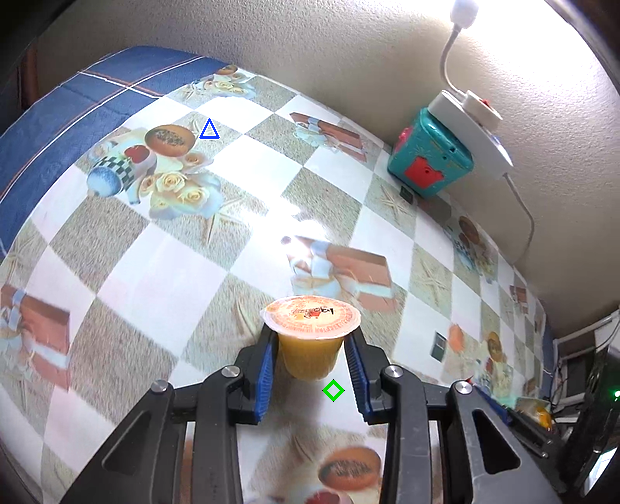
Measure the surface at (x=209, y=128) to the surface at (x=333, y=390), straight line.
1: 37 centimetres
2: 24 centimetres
2
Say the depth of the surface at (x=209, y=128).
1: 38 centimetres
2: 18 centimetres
2
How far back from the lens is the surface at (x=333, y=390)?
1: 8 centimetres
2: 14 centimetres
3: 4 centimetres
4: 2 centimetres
2
